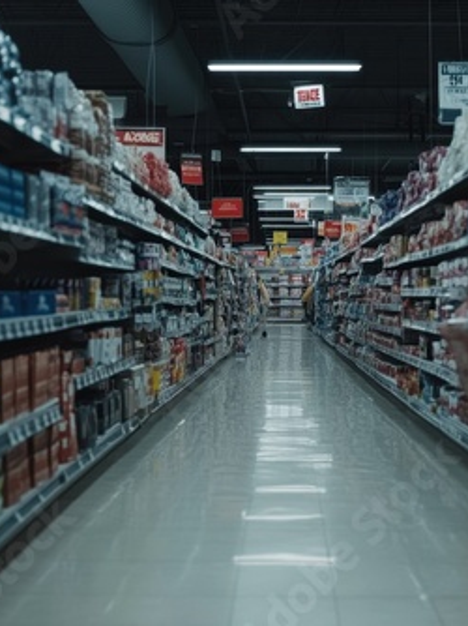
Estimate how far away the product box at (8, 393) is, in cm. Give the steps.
Edge pixels: (7, 358), (7, 420)
Physical span: about 26.1 cm
Apparent span = 420 - 358 = 62 px
Focal length: about 700 px
Depth = focal length * physical span / apparent span = 700 * 26.1 / 62 = 294.7 cm
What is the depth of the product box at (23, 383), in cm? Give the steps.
Edge pixels: (22, 354), (23, 412)
Physical span: about 26.1 cm
Apparent span = sqrt((23 - 22)^2 + (412 - 354)^2) = 58 px
Depth = focal length * physical span / apparent span = 700 * 26.1 / 58 = 315.0 cm
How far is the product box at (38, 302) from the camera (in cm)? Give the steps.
Edge pixels: (24, 302), (56, 302)
Physical span: about 15.7 cm
Apparent span = 56 - 24 = 32 px
Depth = focal length * physical span / apparent span = 700 * 15.7 / 32 = 343.4 cm
